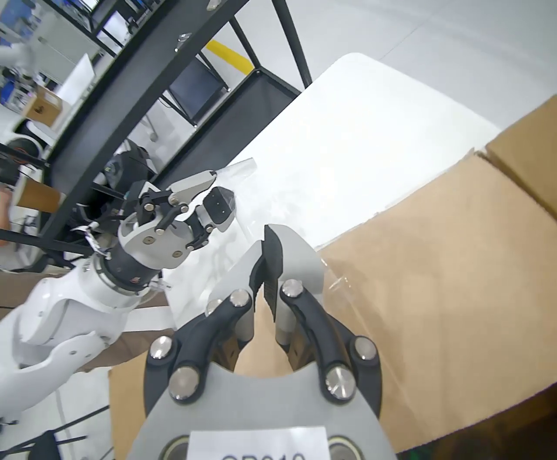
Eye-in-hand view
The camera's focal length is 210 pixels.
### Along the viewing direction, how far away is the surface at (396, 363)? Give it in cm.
11.8

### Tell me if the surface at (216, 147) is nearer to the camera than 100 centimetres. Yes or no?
yes

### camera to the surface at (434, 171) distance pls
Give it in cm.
28.1

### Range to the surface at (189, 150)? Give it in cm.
82.0

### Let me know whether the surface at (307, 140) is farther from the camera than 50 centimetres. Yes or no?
no

